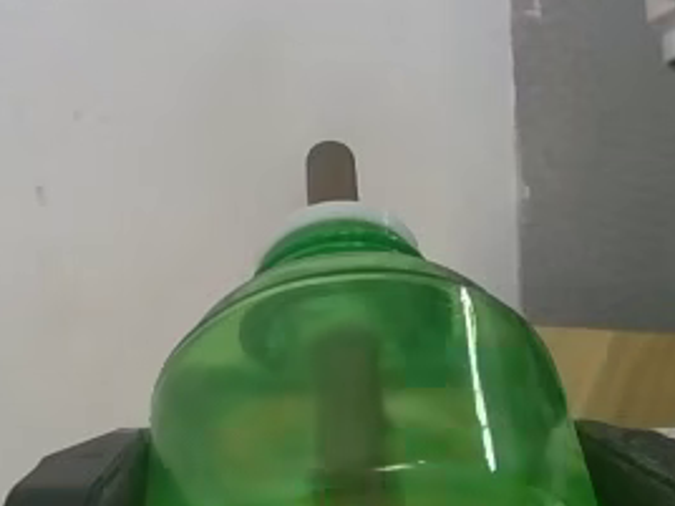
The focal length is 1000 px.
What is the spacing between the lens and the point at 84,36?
328 millimetres

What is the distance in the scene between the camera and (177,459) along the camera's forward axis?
8.7 centimetres

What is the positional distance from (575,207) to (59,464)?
2.083ft

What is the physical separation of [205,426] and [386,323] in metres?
0.019

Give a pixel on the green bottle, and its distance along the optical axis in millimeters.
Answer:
[366, 502], 77 millimeters

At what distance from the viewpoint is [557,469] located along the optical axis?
3.25 inches

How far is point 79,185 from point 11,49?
0.049 m

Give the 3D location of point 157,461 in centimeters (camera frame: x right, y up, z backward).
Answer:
(-1.7, -1.9, -9.0)

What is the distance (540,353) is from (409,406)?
0.019 m

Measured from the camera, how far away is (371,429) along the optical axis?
0.081m

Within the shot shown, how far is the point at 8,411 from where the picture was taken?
0.295 meters

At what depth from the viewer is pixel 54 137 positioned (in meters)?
0.314

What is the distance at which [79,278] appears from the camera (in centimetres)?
32.5

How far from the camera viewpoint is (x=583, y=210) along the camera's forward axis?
2.269ft

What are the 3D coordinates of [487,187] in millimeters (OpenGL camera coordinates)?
(101, 43, -705)
